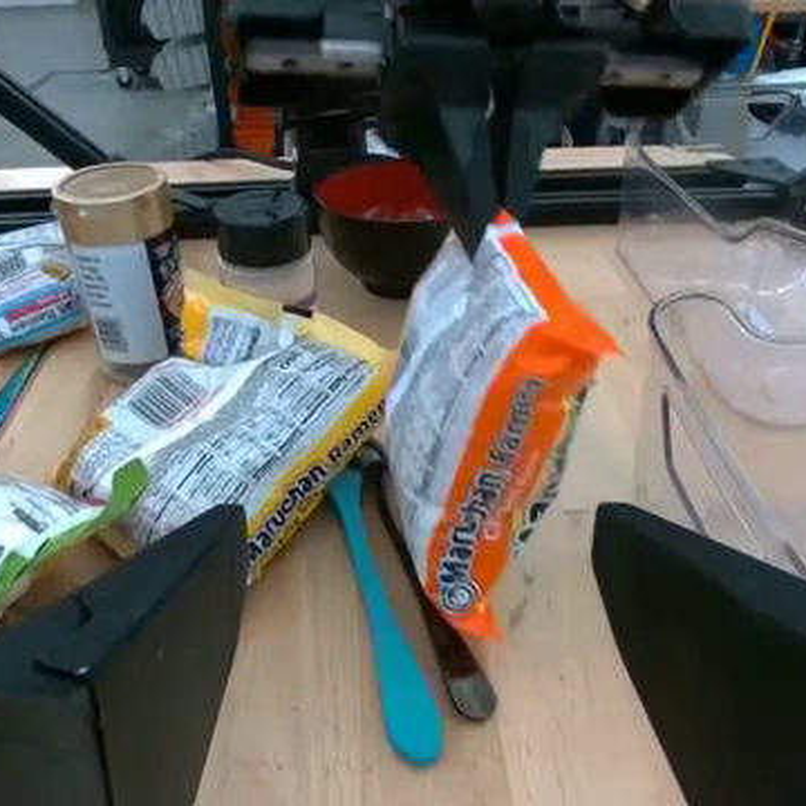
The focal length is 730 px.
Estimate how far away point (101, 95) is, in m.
3.584
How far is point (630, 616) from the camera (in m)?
0.095
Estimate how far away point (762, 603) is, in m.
0.071
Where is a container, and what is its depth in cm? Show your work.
Pixel: (113, 209)
Opposite edges: (76, 283), (177, 251)
Size in pixels = √((177 - 76)² + (283 - 251)²) = 106 px
Actual size ≈ 5.5 cm
Distance from the camera = focal length × actual size / size in pixels = 730 × 5.5 / 106 = 37.9 cm
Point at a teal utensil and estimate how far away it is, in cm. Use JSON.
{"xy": [406, 697], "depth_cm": 25.2}
